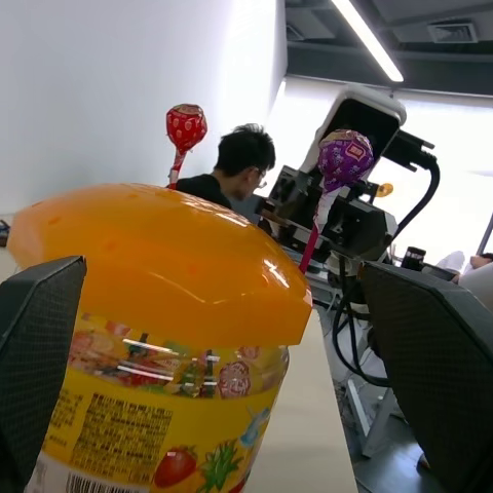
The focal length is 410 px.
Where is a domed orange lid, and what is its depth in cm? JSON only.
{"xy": [181, 269], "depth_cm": 14.1}
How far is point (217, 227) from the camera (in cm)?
17.2
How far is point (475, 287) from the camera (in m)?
0.380
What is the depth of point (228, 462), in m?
0.159
